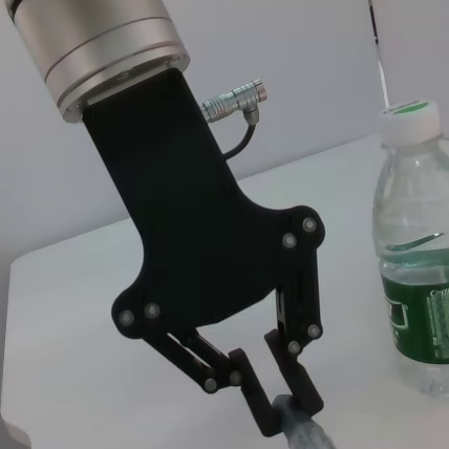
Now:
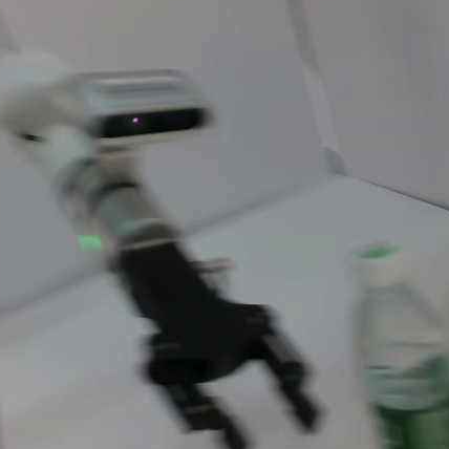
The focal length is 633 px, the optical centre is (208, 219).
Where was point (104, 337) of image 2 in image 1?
hidden
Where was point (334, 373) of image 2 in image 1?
hidden
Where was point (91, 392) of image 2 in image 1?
hidden
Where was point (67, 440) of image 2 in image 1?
[127, 351]
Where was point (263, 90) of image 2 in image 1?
[346, 47]
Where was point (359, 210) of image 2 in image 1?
hidden
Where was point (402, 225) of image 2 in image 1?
out of view
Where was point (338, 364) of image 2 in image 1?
hidden
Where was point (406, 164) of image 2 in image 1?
out of view
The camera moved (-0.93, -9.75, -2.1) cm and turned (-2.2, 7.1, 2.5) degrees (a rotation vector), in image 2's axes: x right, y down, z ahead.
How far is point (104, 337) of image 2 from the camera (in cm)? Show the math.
Match in image 1: hidden, so can't triangulate
Depth ≈ 70.6 cm
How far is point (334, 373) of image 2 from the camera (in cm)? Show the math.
Match in image 1: hidden, so can't triangulate
Depth ≈ 55.4 cm
